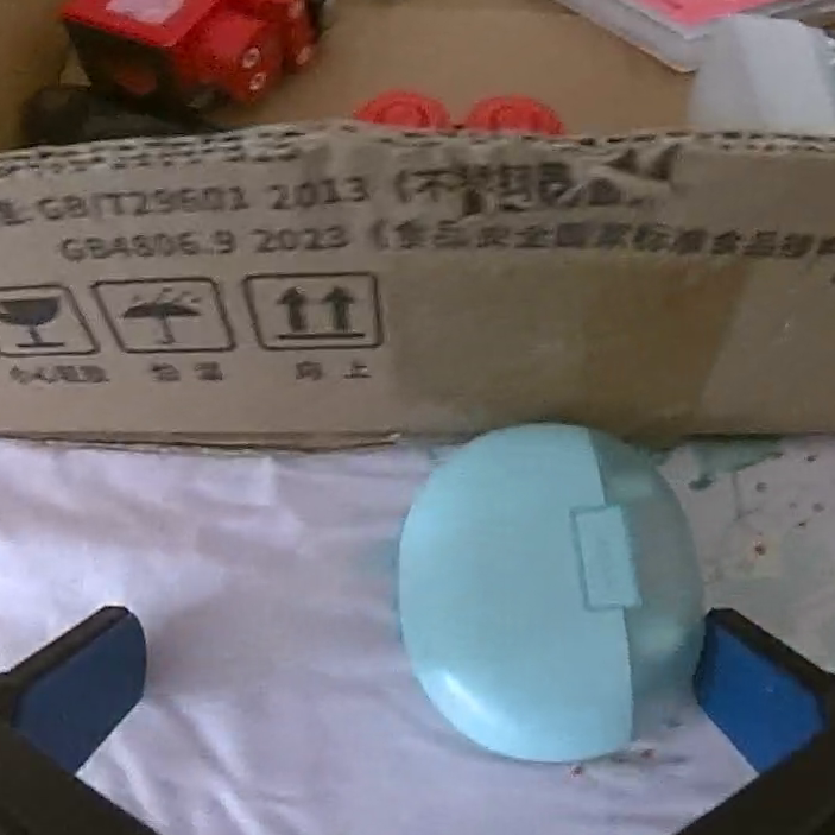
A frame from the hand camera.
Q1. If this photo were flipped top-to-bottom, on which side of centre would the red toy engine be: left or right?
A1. left

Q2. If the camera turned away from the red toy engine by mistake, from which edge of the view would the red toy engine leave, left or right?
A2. left

